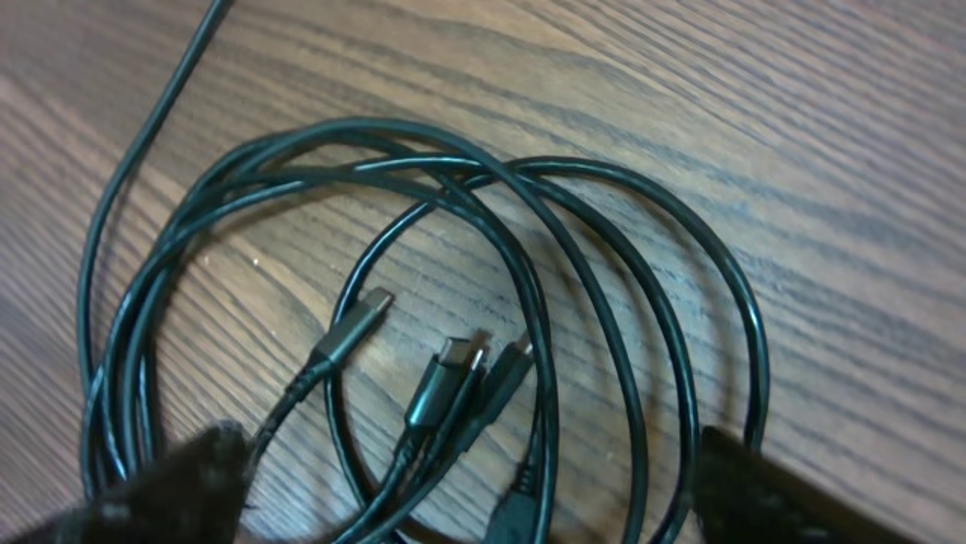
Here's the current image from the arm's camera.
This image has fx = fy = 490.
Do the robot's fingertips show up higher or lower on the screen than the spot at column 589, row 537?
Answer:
higher
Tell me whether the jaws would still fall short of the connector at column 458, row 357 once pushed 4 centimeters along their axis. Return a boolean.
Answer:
true
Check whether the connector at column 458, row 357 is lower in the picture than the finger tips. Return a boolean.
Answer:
false
